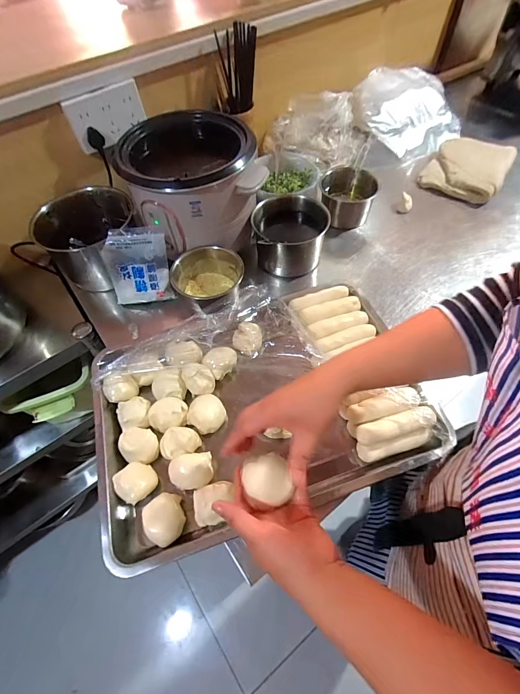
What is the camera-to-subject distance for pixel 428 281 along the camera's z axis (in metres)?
0.677

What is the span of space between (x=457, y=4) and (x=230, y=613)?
7.018ft

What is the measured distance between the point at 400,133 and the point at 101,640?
5.829 ft

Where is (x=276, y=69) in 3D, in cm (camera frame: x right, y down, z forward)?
(4.2, -71.0, 83.8)

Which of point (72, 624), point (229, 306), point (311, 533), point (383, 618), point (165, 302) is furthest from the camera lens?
point (72, 624)

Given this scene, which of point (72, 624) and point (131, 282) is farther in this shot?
point (72, 624)

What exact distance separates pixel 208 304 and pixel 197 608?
1.081m

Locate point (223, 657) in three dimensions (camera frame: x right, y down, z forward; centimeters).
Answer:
(-11.2, 95.6, 100.9)

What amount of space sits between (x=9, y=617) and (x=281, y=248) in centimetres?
142.4

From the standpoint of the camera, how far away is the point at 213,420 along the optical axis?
0.508m

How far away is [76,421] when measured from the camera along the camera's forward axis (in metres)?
0.988

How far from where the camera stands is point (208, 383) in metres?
0.529

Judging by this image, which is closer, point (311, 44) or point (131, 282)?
point (131, 282)

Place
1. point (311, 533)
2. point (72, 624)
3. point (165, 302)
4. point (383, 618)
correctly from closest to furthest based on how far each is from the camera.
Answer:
1. point (383, 618)
2. point (311, 533)
3. point (165, 302)
4. point (72, 624)

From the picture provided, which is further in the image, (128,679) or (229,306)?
(128,679)

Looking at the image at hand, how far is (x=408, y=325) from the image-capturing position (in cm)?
35.6

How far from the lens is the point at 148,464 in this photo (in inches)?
19.16

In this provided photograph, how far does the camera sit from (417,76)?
1.010 meters

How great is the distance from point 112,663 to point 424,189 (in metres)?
1.655

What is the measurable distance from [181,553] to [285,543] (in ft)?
0.553

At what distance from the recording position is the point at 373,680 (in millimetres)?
246

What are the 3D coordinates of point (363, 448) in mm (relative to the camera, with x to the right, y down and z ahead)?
(150, 146, 471)

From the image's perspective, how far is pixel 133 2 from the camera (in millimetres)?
740
